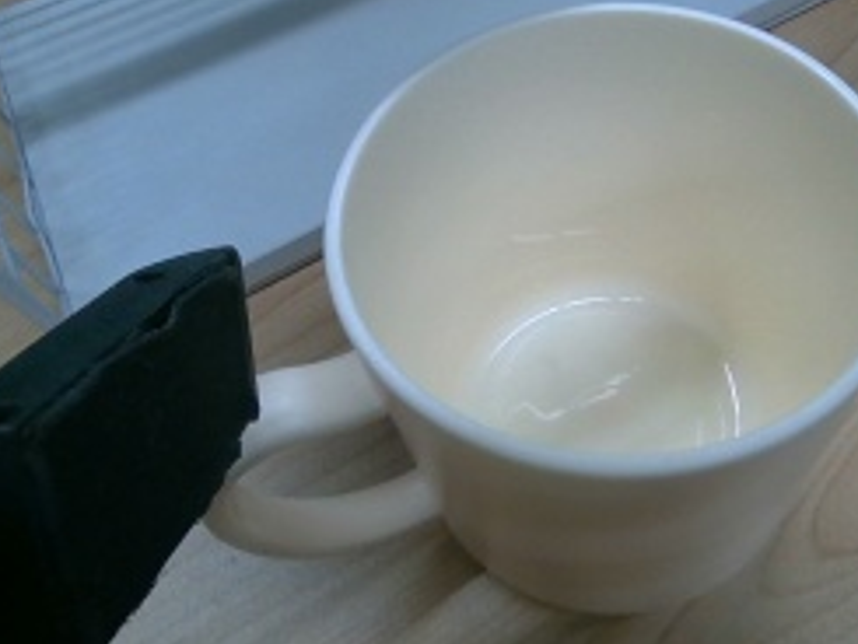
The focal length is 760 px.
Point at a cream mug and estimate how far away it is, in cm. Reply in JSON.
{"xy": [621, 218], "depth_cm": 17.1}
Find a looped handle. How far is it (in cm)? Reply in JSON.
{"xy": [278, 519], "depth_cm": 13.2}
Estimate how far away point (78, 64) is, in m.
0.246
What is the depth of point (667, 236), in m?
0.173
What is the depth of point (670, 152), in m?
0.151
